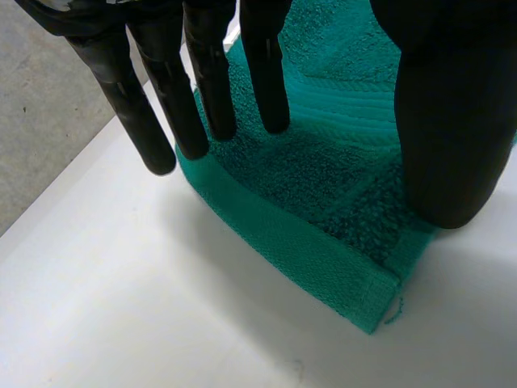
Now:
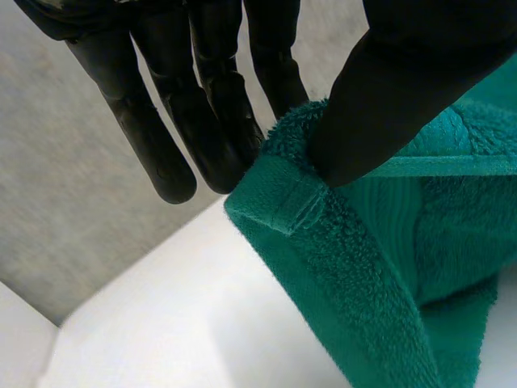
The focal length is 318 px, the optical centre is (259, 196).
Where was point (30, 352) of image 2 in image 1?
out of view
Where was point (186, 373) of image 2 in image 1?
[64, 318]
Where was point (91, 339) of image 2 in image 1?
out of view
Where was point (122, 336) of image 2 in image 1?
out of view
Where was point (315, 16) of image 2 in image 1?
out of view
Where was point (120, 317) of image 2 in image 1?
out of view
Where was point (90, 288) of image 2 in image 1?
out of view
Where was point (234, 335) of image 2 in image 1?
[132, 238]
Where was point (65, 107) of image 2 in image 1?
out of view
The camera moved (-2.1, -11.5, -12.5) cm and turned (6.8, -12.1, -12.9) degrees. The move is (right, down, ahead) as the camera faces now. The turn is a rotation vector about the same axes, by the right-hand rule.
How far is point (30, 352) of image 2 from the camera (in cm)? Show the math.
In image 1: out of view, so can't triangulate
Estimated depth ≈ 53.3 cm
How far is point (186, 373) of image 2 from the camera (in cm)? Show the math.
In image 1: (64, 318)
Lens distortion: small
Without the rotation = (64, 318) rotated by (-6.8, 12.1, 12.9) degrees = (117, 310)
Shift in x = 117 − 186 = -69 px
Pixels from centre = 117 − 259 = -142 px
Depth = (focal length × move right − pixels from centre × move ahead) ÷ shift = (318 × (-2.1) − (-142) × (-12.5)) ÷ (-69) = (-667.8 − 1775) ÷ (-69) = -2442.8 ÷ (-69) = 35.4 cm
